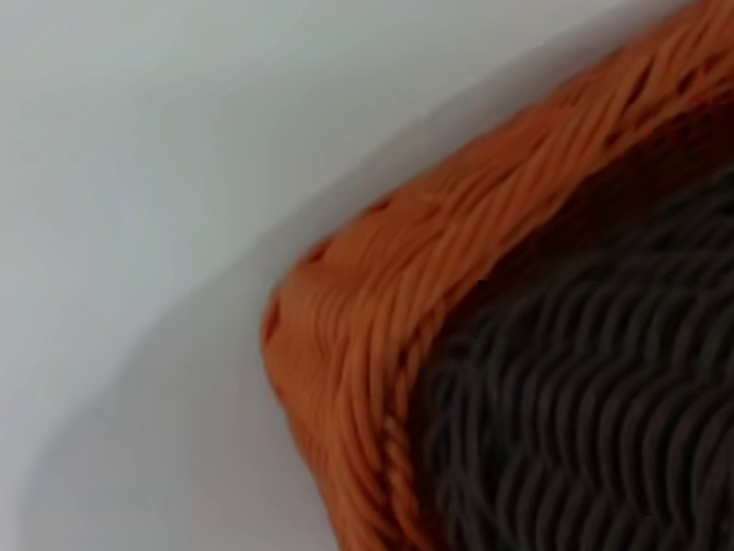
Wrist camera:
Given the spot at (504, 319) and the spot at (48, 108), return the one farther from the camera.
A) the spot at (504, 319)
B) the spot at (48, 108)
B
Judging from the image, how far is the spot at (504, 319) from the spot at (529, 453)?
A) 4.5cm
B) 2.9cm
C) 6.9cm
B
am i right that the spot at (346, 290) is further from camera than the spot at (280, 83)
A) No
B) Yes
A
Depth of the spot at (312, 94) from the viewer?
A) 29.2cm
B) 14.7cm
A
